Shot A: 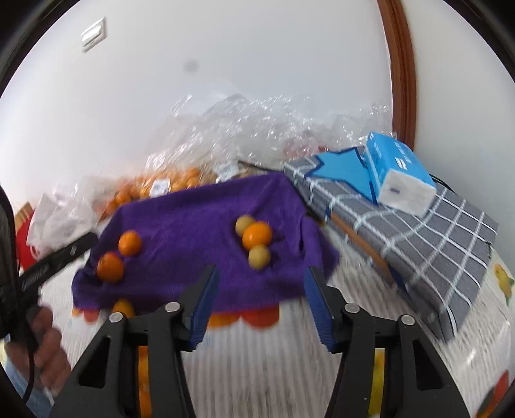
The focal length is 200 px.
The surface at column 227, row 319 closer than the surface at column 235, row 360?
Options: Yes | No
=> No
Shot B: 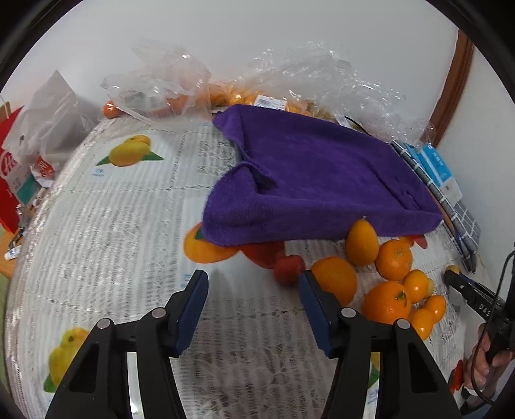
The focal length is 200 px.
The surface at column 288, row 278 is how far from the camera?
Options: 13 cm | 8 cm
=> 13 cm
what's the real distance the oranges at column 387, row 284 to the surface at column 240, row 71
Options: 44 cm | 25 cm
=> 44 cm
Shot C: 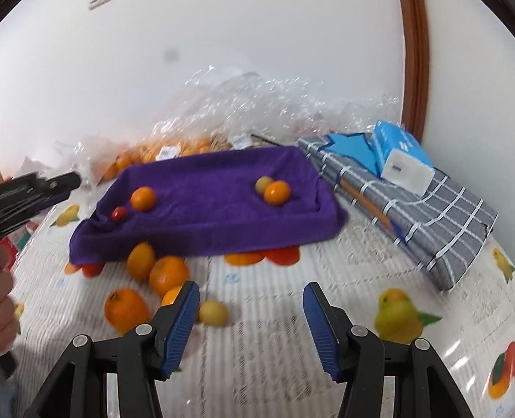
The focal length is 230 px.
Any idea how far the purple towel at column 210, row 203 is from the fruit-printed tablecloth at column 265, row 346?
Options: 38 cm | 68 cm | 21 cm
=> 21 cm
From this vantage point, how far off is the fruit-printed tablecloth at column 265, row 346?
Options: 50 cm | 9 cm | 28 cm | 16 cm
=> 16 cm
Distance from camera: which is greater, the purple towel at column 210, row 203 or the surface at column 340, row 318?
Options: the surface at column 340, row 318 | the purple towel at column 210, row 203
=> the purple towel at column 210, row 203
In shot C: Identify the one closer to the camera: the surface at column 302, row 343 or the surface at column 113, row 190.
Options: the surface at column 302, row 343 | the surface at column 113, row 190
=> the surface at column 302, row 343
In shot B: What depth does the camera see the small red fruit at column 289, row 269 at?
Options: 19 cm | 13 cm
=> 13 cm
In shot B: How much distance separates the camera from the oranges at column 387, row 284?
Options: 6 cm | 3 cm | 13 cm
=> 13 cm
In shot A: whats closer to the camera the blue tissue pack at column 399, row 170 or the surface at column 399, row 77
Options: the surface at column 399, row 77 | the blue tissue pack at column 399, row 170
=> the blue tissue pack at column 399, row 170
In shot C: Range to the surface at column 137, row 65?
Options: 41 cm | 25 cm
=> 41 cm
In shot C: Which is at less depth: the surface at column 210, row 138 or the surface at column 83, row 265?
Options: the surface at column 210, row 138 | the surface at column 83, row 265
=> the surface at column 83, row 265
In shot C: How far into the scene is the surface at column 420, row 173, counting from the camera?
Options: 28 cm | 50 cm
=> 28 cm
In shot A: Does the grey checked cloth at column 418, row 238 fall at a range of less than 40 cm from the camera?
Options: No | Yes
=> Yes
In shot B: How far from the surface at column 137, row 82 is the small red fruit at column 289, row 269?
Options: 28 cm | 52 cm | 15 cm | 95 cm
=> 28 cm
